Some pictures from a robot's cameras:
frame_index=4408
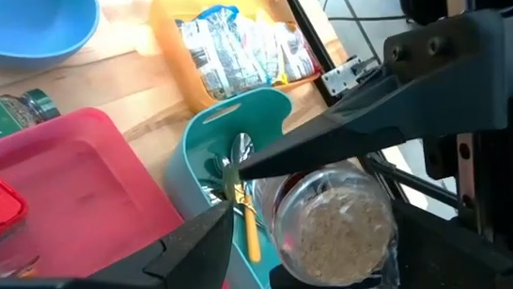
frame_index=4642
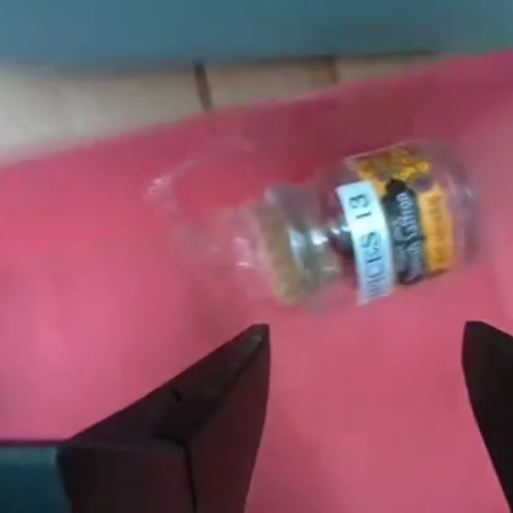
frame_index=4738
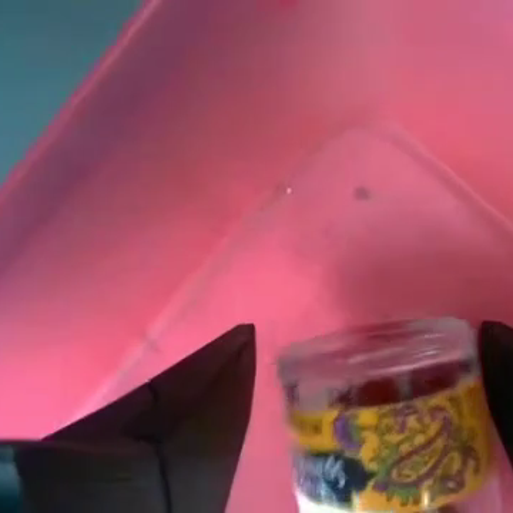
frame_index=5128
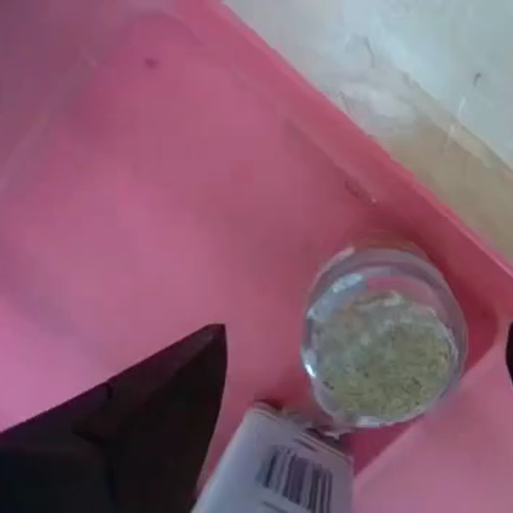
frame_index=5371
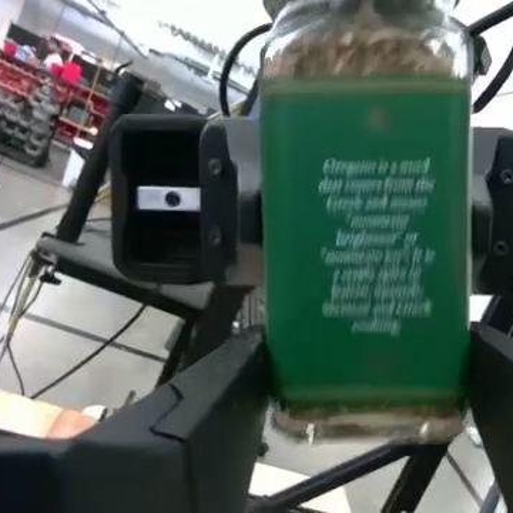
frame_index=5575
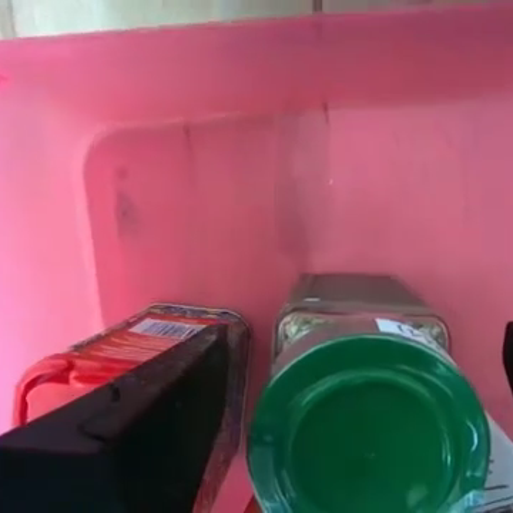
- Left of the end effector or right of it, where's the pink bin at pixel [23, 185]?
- left
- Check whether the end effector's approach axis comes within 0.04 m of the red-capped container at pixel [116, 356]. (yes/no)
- no
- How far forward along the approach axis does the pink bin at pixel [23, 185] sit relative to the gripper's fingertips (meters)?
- about 0.060 m
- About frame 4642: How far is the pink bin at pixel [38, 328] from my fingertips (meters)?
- about 0.099 m
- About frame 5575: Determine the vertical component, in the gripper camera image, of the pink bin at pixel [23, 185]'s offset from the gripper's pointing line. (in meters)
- up by 0.026 m
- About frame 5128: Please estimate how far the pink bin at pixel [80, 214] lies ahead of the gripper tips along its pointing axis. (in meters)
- about 0.059 m
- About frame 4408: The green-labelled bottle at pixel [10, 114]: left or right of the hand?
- left
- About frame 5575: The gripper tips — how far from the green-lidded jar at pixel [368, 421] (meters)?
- about 0.030 m
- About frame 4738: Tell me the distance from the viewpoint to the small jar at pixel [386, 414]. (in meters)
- about 0.083 m
